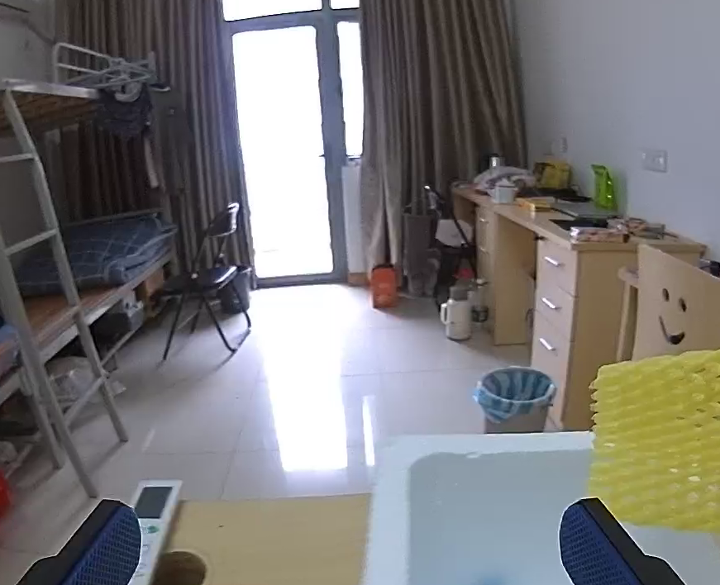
How far apart, point to point, are the spot at pixel 388,498 and the spot at pixel 50,252 in metres? Just the number.
Answer:
3.38
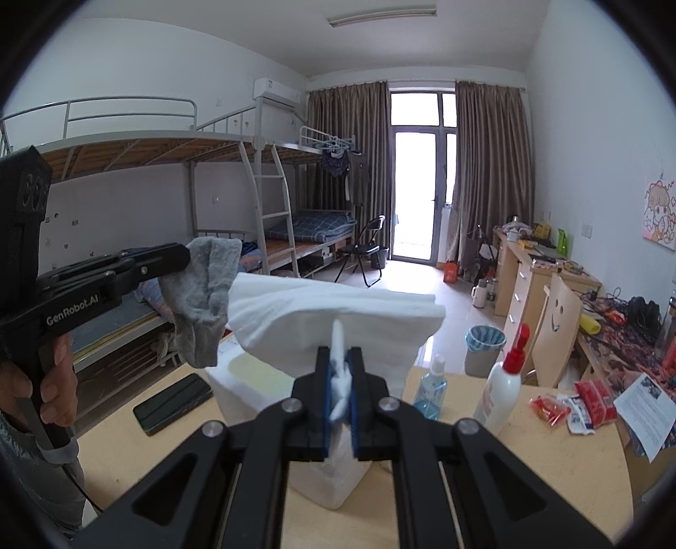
How far apart, point to point, are the spot at pixel 190,136 and the spot at pixel 204,216 in metres? Just the number.
Answer:
1.40
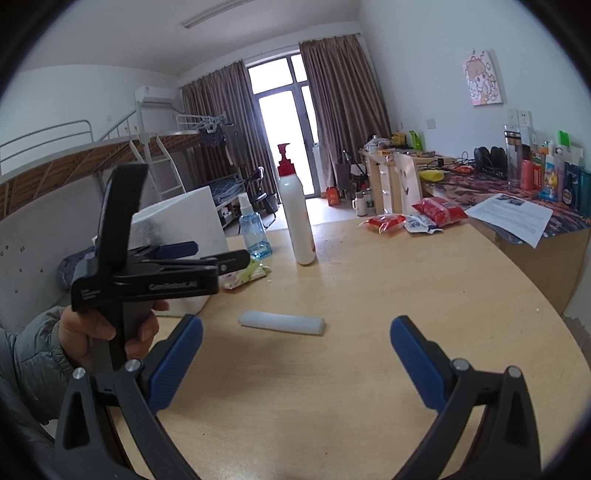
How far apart, point to point, are the spot at pixel 258,96 and the spot at pixel 255,81 in metres? Just the number.
Answer:
0.31
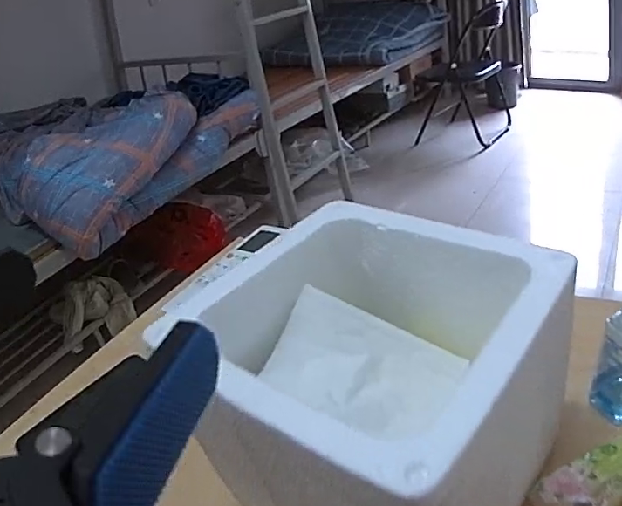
How far apart, point to point, are the spot at pixel 593,138 and the spot at pixel 34,201 in metres? Just the number.
Answer:
2.65
